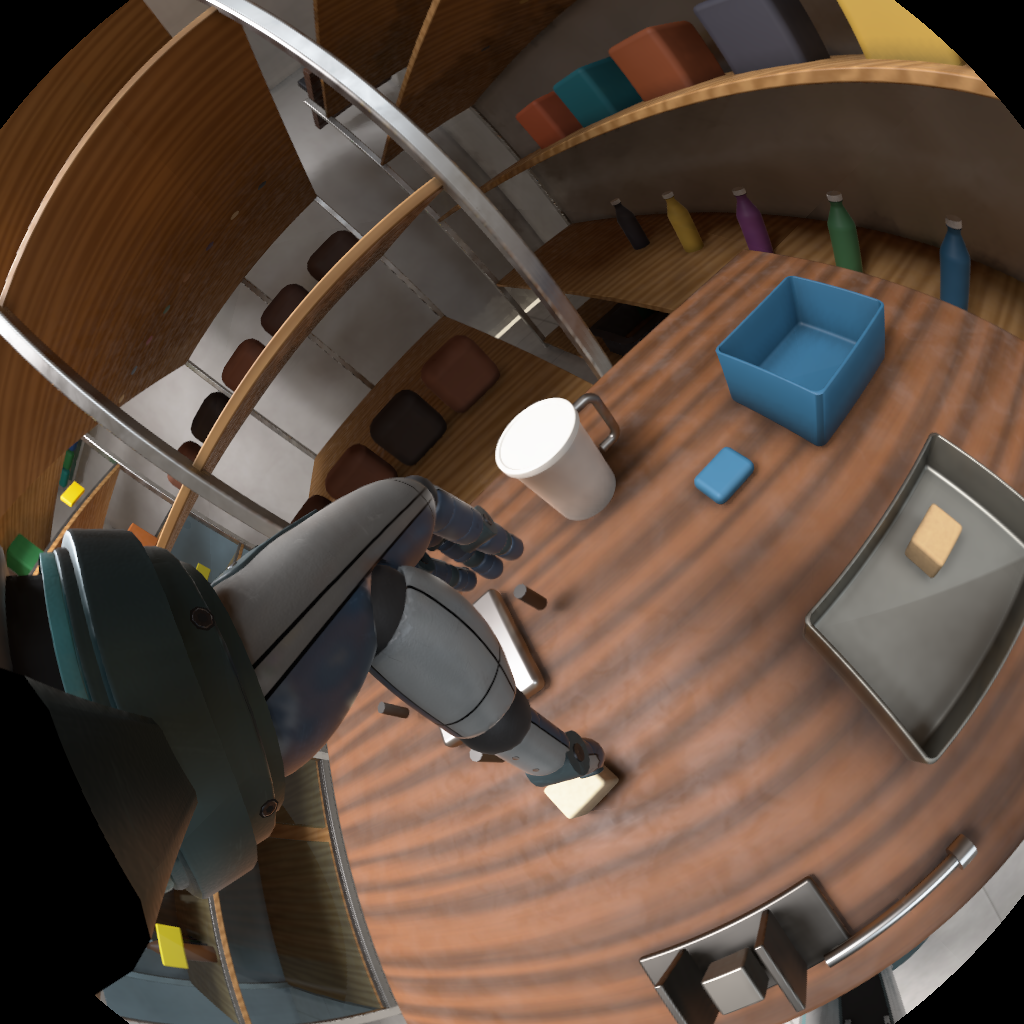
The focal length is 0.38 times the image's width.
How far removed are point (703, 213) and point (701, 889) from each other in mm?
1918

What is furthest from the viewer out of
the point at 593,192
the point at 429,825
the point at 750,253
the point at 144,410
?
the point at 144,410

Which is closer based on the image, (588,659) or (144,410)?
(588,659)

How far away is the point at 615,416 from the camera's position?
51.9cm

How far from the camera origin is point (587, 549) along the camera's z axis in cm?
43.7

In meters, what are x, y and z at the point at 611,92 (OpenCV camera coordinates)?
(0.272, -1.149, 0.573)

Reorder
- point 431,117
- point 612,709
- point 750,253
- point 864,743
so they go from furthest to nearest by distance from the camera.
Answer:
point 431,117 > point 750,253 > point 612,709 > point 864,743

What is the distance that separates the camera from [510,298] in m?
2.161

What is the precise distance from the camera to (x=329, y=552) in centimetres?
7.2

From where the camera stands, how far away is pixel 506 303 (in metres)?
2.998

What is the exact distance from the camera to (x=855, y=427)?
0.283 m

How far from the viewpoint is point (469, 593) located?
1.710 feet

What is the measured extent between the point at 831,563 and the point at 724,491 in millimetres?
130

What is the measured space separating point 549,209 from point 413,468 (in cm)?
236.2

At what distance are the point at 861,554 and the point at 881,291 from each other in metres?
0.445

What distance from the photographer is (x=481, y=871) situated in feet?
0.936

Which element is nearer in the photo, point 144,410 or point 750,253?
point 750,253

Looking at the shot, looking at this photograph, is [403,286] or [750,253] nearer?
[750,253]

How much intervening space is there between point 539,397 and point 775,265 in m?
0.673

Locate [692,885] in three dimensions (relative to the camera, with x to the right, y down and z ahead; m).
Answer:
(0.146, 0.303, 0.181)

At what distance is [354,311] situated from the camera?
8.472ft

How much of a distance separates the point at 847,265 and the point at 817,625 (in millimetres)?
936

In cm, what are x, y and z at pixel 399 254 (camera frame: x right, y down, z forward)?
(-87.8, -200.9, 245.3)
